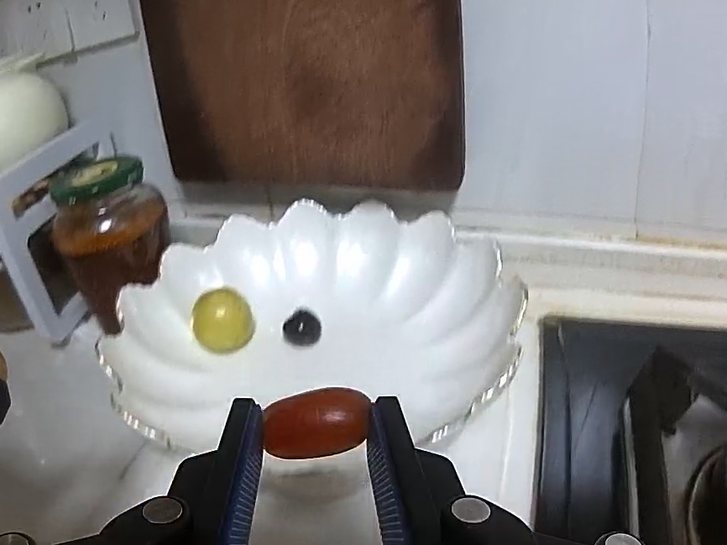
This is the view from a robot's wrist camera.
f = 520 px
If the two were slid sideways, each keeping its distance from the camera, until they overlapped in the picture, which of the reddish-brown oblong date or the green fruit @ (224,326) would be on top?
the reddish-brown oblong date

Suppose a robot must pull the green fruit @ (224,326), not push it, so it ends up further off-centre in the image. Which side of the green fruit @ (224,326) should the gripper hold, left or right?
left

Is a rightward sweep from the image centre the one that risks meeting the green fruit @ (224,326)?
no

